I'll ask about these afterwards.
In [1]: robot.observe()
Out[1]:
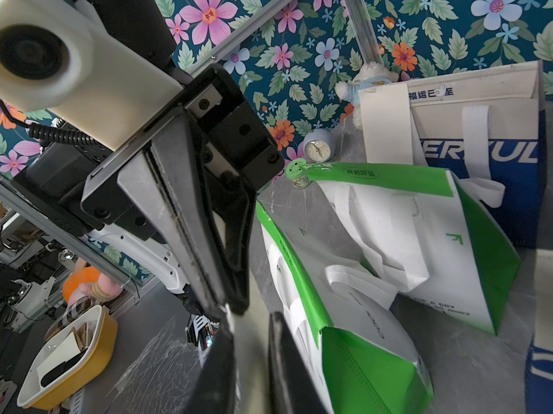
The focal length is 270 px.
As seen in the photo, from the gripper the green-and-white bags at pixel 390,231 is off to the right.
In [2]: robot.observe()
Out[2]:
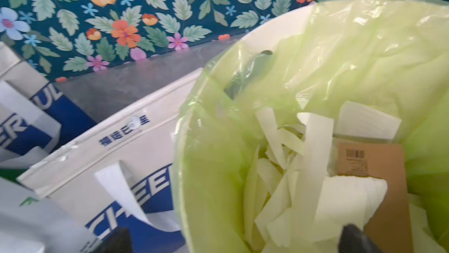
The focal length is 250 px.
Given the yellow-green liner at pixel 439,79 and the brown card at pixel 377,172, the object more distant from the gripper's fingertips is the brown card.
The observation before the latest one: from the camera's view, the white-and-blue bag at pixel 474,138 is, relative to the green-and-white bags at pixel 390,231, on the right.
